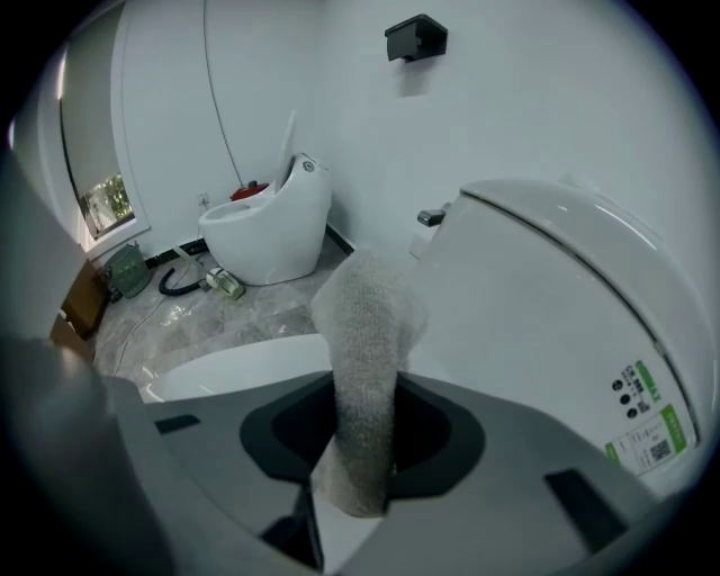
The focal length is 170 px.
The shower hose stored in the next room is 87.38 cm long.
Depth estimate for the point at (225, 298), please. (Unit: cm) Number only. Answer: 76.8
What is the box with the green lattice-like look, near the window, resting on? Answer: The grey tiled floor
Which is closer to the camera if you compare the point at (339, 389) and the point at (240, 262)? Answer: point at (339, 389)
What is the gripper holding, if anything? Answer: It is holding a light grey, fuzzy piece of material that looks like a cloth.
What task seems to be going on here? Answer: Someone or something seems to be wiping down a toilet in a bathroom or showroom.
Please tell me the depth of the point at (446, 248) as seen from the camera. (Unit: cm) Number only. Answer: 18.4
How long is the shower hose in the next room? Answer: 87.38 cm
